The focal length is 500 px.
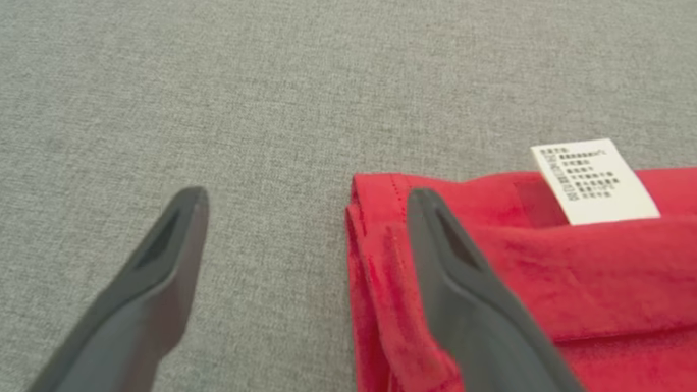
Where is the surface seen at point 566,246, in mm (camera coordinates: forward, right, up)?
(149, 62, -14)

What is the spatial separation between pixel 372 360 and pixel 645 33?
238 mm

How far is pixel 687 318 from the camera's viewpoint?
151 millimetres

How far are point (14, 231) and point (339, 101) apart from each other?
136 millimetres

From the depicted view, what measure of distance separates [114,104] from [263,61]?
7.0cm

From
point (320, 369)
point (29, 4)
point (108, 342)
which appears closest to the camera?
point (108, 342)

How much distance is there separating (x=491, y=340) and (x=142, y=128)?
167 millimetres

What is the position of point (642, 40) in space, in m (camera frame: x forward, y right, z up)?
(0.266, 0.151, 0.081)

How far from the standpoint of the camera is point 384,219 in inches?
6.32

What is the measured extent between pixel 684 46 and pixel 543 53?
7.9 centimetres

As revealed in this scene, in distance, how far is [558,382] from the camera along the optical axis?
2.70 inches

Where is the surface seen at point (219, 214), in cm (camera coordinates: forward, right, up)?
(17.3, -4.5, -0.6)

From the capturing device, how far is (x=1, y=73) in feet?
0.694

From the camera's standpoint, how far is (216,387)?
141mm

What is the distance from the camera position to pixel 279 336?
0.151m

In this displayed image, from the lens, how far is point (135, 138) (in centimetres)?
19.1

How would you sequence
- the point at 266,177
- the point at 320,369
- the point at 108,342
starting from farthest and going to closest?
the point at 266,177 > the point at 320,369 > the point at 108,342

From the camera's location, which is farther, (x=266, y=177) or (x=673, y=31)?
(x=673, y=31)

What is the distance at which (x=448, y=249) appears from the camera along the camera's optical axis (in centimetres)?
8.9

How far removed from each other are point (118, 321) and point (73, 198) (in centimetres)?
12.4

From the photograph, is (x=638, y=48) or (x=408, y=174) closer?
(x=408, y=174)

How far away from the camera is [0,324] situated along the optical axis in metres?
0.143

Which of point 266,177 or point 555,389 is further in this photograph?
point 266,177
